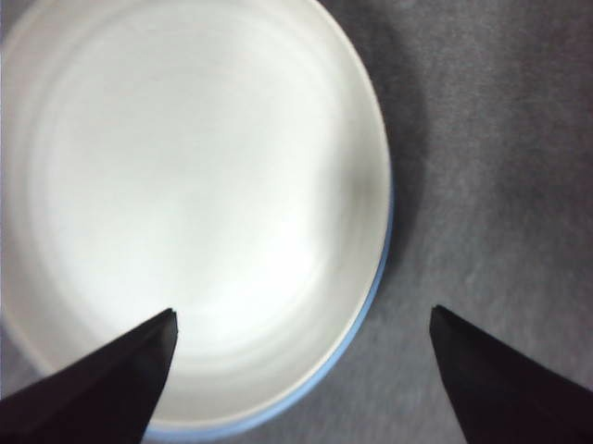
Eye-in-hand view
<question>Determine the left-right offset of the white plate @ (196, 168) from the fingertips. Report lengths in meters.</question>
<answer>Around 0.055 m to the left.</answer>
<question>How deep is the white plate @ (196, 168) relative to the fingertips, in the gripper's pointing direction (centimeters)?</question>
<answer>About 10.4 cm.</answer>
